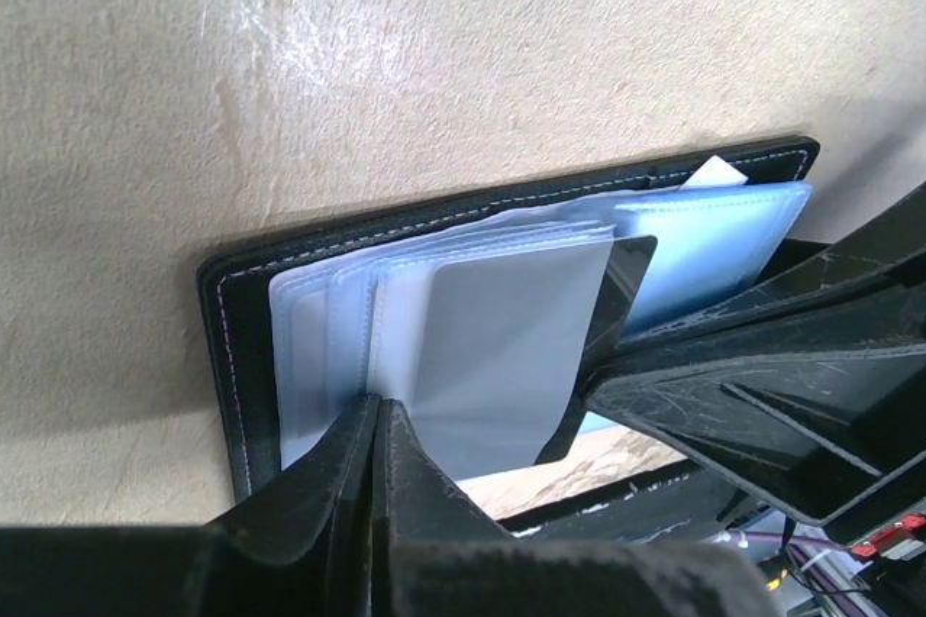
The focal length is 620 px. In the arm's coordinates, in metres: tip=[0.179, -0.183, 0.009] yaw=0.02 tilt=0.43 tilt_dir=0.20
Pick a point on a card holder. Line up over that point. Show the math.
Card holder: at (773, 161)
Where the gripper would land: (362, 381)
Offset right in the picture ≈ 0.112 m
Offset up in the picture ≈ 0.039 m
Picture right, in the arm's axes = (cos(yaw), sin(yaw)) = (cos(0.02), sin(0.02)) = (1.000, 0.020)
Picture up, in the arm's axes = (-sin(yaw), cos(yaw)) = (-0.020, 1.000)
Move = offset right × picture right + offset up × picture up = 0.112 × (1.000, 0.020) + 0.039 × (-0.020, 1.000) = (0.111, 0.041) m
Goal = tip + move = (0.179, -0.183) + (0.111, 0.041) = (0.290, -0.142) m
Distance to move = √(0.111² + 0.041²) = 0.118 m
Lined up before moving (within 0.02 m)? 0.118 ≥ 0.02, so no
